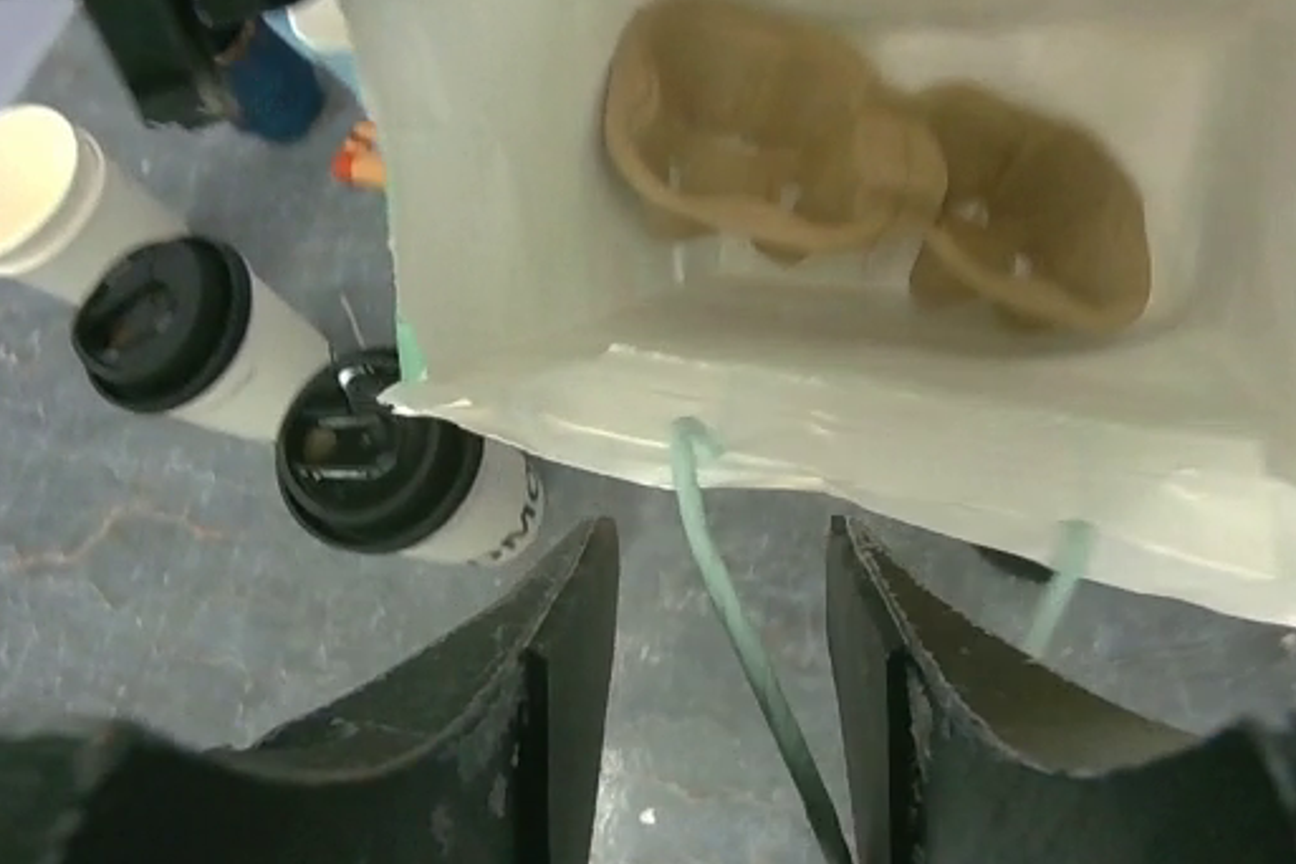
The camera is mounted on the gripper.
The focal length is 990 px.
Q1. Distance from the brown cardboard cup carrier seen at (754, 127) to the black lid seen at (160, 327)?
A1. 0.287 metres

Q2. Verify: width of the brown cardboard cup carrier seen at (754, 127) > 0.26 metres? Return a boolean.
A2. false

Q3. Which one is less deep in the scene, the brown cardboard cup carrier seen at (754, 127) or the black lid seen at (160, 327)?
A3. the brown cardboard cup carrier

